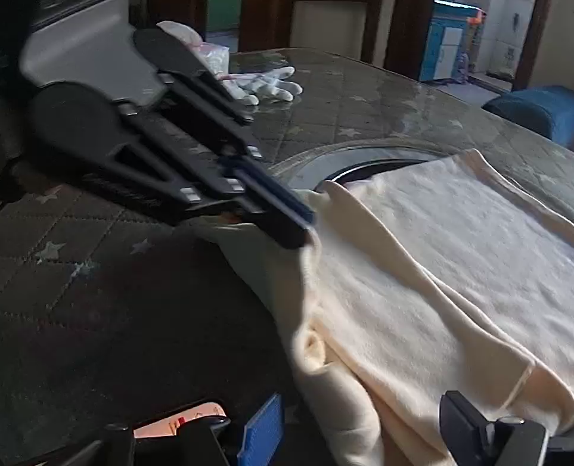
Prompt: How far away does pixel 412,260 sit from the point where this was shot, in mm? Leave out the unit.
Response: 275

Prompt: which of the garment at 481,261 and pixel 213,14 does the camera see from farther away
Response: pixel 213,14

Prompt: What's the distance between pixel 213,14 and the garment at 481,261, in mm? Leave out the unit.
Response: 4242

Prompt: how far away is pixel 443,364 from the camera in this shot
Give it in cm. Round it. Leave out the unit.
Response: 21

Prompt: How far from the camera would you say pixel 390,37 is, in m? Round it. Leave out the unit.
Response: 2.36

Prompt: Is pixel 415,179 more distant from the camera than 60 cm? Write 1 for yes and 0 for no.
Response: 0

